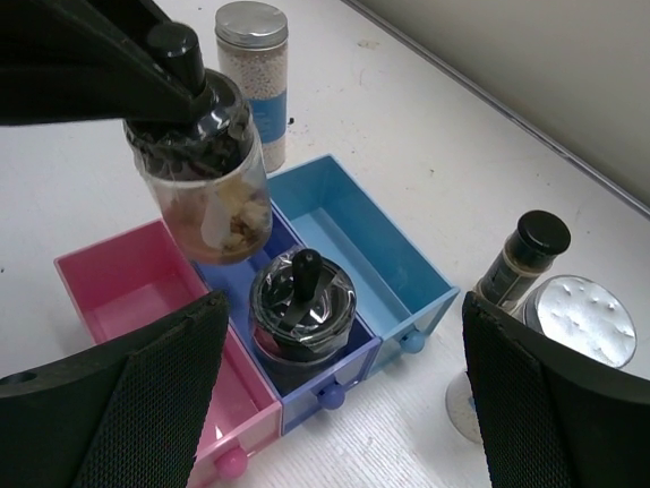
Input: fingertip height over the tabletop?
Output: I'd estimate 20.8 centimetres.
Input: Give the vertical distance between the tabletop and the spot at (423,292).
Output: It's 4.1 centimetres up.
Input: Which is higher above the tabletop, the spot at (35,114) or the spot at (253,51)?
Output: It's the spot at (35,114).
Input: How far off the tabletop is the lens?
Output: It's 33.8 centimetres up.
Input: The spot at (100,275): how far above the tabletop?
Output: It's 3.9 centimetres up.
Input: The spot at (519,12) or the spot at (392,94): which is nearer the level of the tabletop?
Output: The spot at (392,94) is lower.
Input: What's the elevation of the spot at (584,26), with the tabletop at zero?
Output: Its height is 11.9 centimetres.
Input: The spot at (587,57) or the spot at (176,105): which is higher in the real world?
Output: The spot at (176,105) is higher.
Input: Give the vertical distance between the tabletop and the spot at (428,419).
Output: Its height is 0.0 centimetres.
